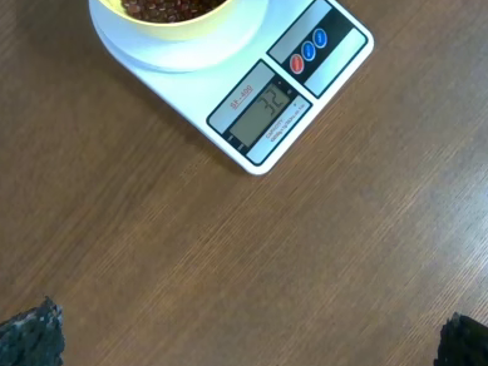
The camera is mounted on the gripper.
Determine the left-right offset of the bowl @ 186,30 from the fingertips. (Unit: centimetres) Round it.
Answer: 5 centimetres left
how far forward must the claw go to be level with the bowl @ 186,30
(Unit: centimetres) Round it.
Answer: 22 centimetres
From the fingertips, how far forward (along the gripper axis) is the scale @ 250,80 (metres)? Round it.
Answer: 0.25 metres
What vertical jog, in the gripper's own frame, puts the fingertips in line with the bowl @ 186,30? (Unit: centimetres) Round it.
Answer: 5 centimetres up
